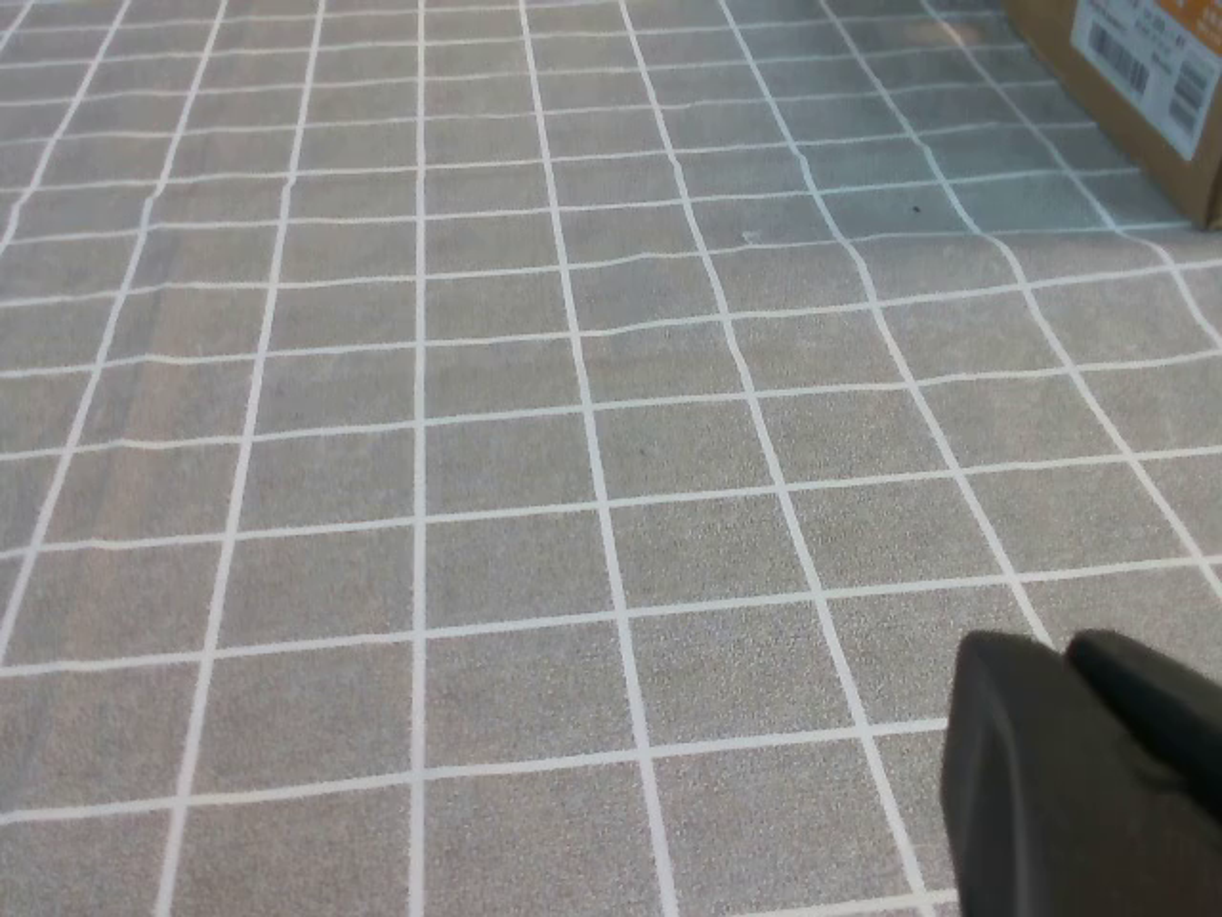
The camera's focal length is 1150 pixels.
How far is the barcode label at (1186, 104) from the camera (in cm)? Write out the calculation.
Actual size ≈ 1.8 cm
Opposite edges: (1180, 126), (1196, 71)
Apparent size = √((1196 - 1180)² + (126 - 71)²) = 57 px
Distance = focal length · actual size / apparent size = 1150 · 1.8 / 57 = 36.3 cm
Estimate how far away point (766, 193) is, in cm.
41.9
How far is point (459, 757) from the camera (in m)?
0.246
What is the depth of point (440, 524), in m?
0.297
